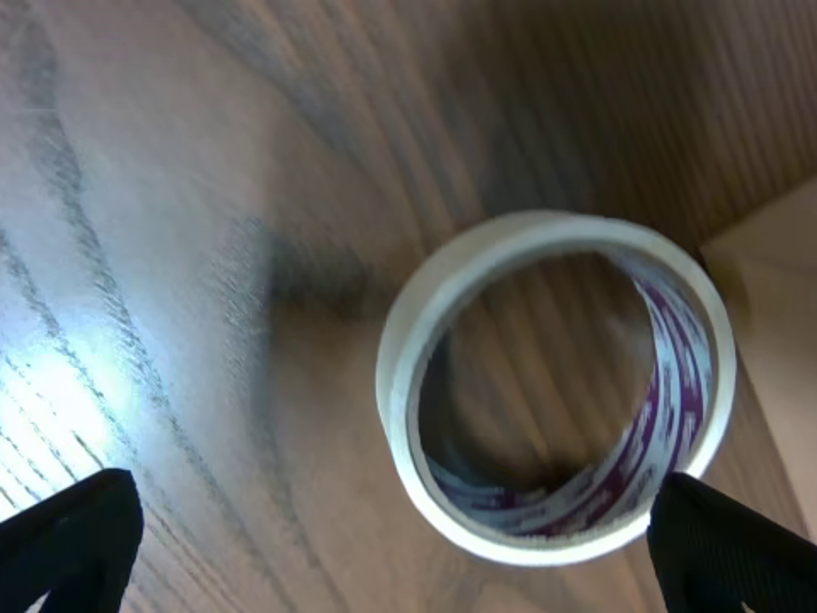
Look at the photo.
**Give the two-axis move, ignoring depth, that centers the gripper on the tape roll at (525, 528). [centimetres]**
right by 3.7, down by 4.5

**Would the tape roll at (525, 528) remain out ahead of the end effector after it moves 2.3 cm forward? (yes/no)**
Yes

